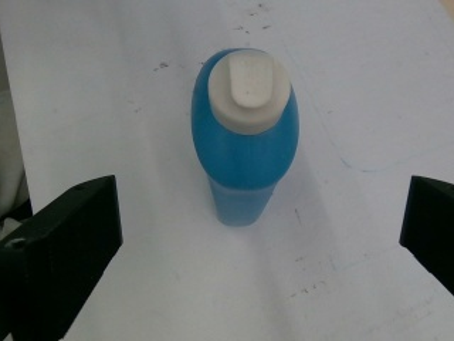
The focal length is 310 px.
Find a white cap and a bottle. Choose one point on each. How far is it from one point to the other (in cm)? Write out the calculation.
White cap: at (248, 81), depth: about 11.1 cm
Bottle: at (244, 105), depth: about 10.9 cm
Gap in the image plane: about 0.9 cm
Depth gap = 11.1 - 10.9 = 0.2 cm
Total distance = sqrt(gap in the image plane^2 + depth gap^2) = sqrt(0.9^2 + 0.2^2) = 0.9 cm
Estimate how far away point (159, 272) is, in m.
0.279
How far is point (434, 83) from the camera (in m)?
0.339
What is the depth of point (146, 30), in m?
0.350
